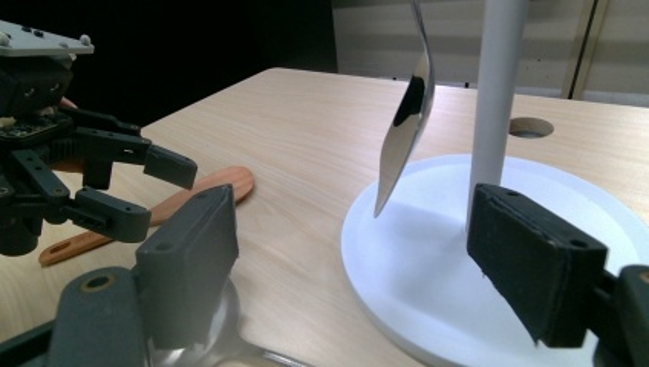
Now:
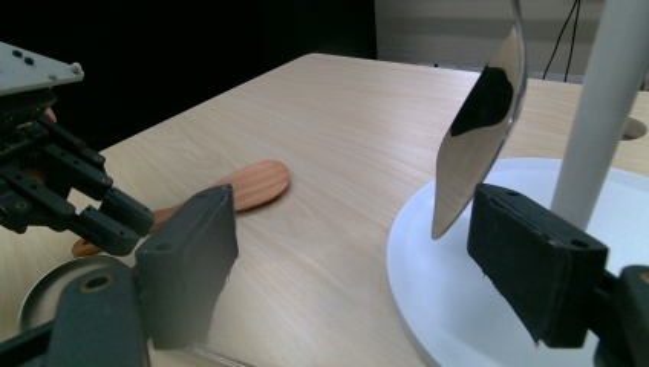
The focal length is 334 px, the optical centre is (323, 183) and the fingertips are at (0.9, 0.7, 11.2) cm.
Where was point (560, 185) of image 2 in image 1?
[473, 171]
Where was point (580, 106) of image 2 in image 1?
[478, 103]
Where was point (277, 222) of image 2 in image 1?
[244, 220]
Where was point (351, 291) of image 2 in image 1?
[310, 273]
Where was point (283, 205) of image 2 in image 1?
[249, 205]
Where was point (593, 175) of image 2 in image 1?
[493, 159]
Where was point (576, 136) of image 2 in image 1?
[478, 129]
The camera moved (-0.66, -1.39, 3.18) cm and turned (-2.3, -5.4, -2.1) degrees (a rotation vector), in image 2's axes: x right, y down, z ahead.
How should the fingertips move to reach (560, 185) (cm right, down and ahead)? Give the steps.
Same point in image 1: (473, 171)
Lens distortion: small
Corrected for the turn = (473, 171) rotated by (2.3, 5.4, 2.1) degrees = (514, 163)
Shift in x = 514 - 560 = -46 px
Pixels from centre = 514 - 323 = 191 px
Depth = (focal length * move right - pixels from centre * move ahead) / shift = (334 * (-0.66) - 191 * 3.18) / (-46) = (-220.44 - 607.38) / (-46) = -827.82 / (-46) = 18.0 cm
Right of the camera = (x - centre x) * depth / focal length = (560 - 323) * 18.0 / 334 = 12.8 cm
Down from the camera = (y - centre y) * depth / focal length = (185 - 183) * 18.0 / 334 = 0.1 cm
From the fingertips = (right, down, depth) - fingertips = (12.8, 0.1, 18.0) - (0.9, 0.7, 11.2) = (11.9, -0.6, 6.8) cm
If I closed now, would that point be between the fingertips? no
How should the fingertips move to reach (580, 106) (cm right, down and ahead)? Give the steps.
Same point in image 1: (478, 103)
Lens distortion: small
Corrected for the turn = (478, 103) rotated by (2.3, 5.4, 2.1) degrees = (523, 91)
Shift in x = 523 - 580 = -57 px
Pixels from centre = 523 - 323 = 200 px
Depth = (focal length * move right - pixels from centre * move ahead) / shift = (334 * (-0.66) - 200 * 3.18) / (-57) = (-220.44 - 636) / (-57) = -856.44 / (-57) = 15.0 cm
Right of the camera: about 11.7 cm
Down from the camera: about -3.5 cm
From the fingertips = (right, down, depth) - fingertips = (11.7, -3.5, 15.0) - (0.9, 0.7, 11.2) = (10.8, -4.2, 3.8) cm
If I closed now, would that point be between the fingertips? no
